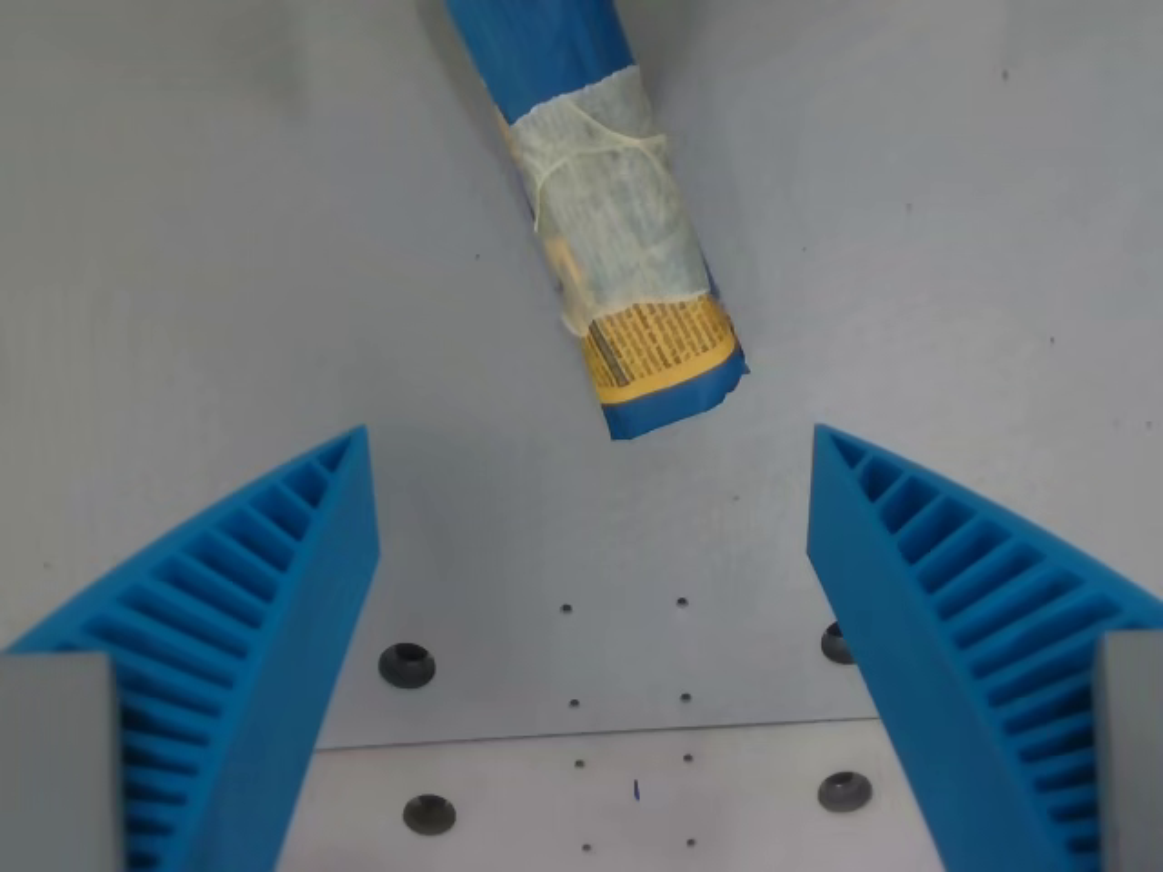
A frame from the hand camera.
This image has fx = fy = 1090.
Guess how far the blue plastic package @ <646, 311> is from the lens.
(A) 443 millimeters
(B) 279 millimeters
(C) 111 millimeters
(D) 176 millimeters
B
